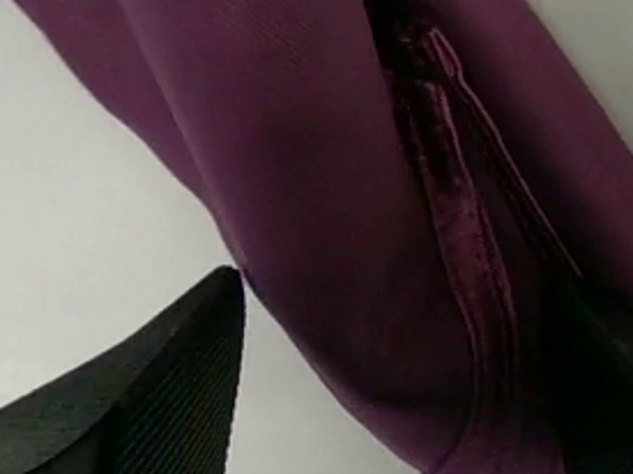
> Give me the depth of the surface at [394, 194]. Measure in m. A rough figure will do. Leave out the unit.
0.13
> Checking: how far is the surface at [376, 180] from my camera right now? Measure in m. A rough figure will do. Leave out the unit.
0.13
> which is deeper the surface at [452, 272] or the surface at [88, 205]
surface at [88, 205]
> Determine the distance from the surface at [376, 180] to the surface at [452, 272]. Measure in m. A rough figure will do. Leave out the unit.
0.02
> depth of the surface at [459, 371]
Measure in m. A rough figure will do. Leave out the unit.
0.14
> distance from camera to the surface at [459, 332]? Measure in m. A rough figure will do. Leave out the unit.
0.13
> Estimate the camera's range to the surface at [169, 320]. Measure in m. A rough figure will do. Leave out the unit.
0.12
